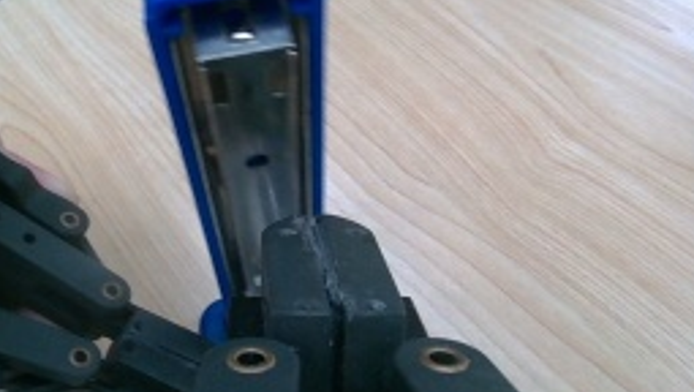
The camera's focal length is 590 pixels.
Quick one: depth of the surface at (635, 262) in centimeters? -> 21.5 centimeters.
how far apart the surface at (311, 20) and the surface at (347, 161)
Measure in centimeters. -> 15.6 centimeters.
Report the depth difference of the surface at (689, 292) with respect to the surface at (123, 317). Measure in centimeters. -> 7.2 centimeters.
Compute the depth of the surface at (83, 270) in camera coordinates. Measure in centimeters. -> 13.5 centimeters.
At what distance from the camera does the surface at (311, 20) appear in centimeters? -> 8.8 centimeters.
Find the real distance, not the image one, between the surface at (123, 317) and the surface at (534, 110). Measure in centimeters. -> 19.4 centimeters.
Checking: how far is the surface at (534, 110) from my camera right now in centimeters? -> 26.4 centimeters.
